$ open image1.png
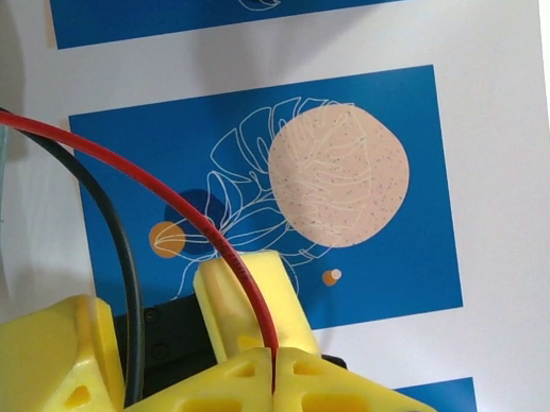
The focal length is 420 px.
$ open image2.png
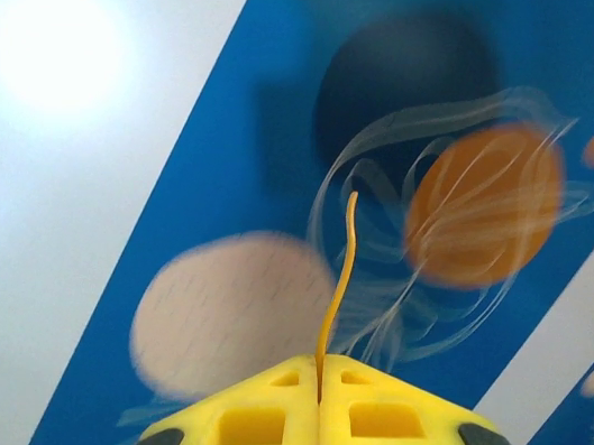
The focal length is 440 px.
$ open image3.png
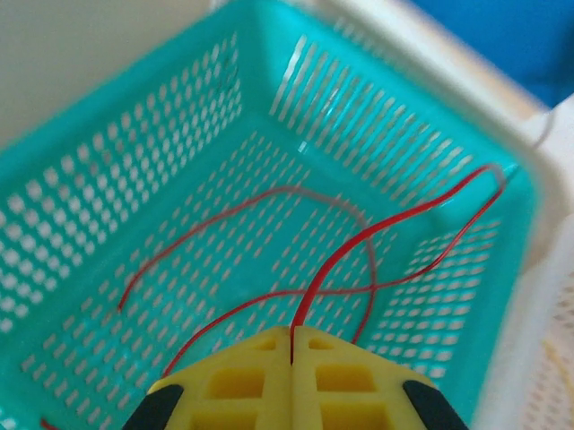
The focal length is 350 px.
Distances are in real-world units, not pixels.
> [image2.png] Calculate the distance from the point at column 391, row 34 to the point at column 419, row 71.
~4 cm
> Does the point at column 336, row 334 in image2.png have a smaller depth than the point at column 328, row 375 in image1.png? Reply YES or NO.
NO
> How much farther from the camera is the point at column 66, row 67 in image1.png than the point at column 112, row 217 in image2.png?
37 cm
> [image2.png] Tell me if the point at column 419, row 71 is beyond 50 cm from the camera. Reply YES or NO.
NO
